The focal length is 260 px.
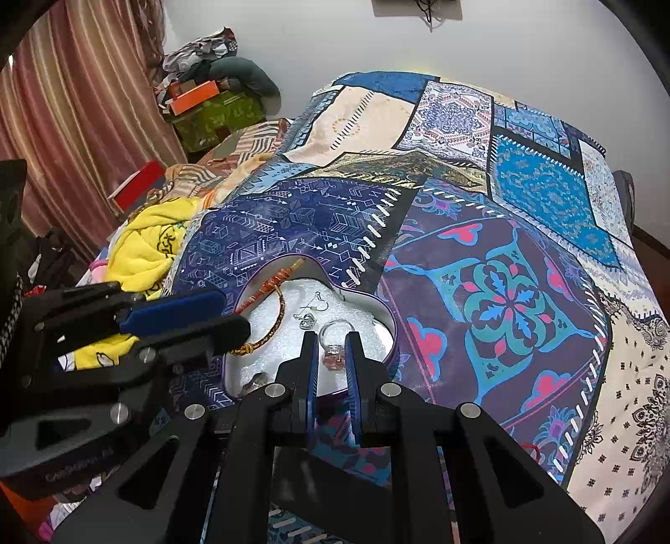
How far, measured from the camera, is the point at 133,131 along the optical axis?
1.126 metres

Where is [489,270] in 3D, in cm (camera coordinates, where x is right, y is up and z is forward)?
(11.2, 0.4, 15.3)

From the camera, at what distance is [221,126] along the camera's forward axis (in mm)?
1037

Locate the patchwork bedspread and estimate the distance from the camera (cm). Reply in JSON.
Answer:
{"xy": [502, 293], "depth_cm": 14.3}

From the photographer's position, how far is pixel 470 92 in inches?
16.69

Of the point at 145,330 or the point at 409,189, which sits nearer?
the point at 145,330

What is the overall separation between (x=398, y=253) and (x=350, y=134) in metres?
0.358

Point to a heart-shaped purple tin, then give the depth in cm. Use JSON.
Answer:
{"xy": [387, 334], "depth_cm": 13.7}

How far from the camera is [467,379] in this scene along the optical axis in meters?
0.129

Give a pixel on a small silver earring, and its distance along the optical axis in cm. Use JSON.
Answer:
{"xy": [309, 318], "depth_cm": 15.4}

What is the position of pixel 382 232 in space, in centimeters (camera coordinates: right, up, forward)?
(4.2, 3.3, 19.1)

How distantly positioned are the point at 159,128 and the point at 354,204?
5.865 ft

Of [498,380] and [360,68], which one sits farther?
[360,68]

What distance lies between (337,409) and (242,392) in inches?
2.17

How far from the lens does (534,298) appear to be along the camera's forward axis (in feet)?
0.448

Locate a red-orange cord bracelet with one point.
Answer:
[274,324]

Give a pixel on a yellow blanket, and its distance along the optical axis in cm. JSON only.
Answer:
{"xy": [155, 242], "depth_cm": 38.8}

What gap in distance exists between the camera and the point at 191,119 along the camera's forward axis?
1.157 metres

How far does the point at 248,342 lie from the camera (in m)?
0.149

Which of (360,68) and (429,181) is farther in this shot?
(360,68)

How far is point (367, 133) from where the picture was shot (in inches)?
16.98

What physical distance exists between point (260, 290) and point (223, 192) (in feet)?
1.147

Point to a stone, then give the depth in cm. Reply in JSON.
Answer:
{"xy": [333, 349], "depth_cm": 13.8}
